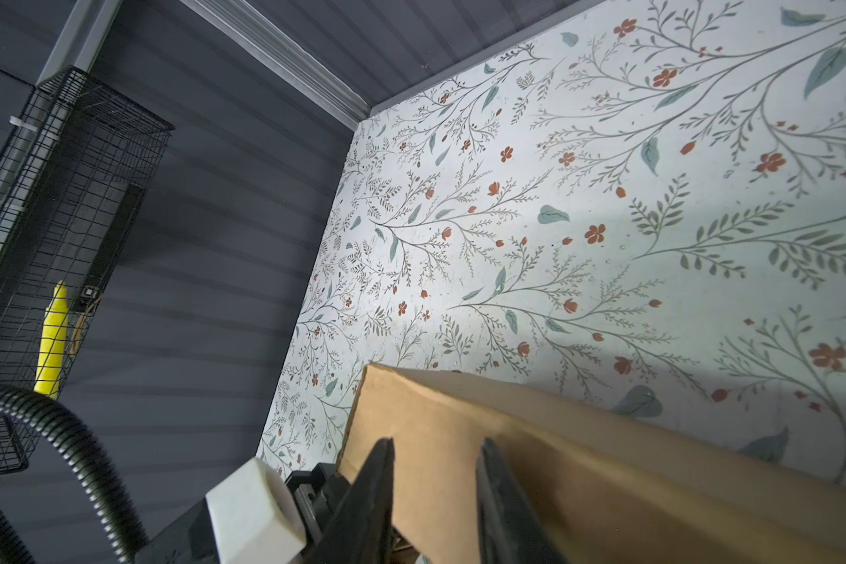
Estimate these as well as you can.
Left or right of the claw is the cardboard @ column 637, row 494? Right
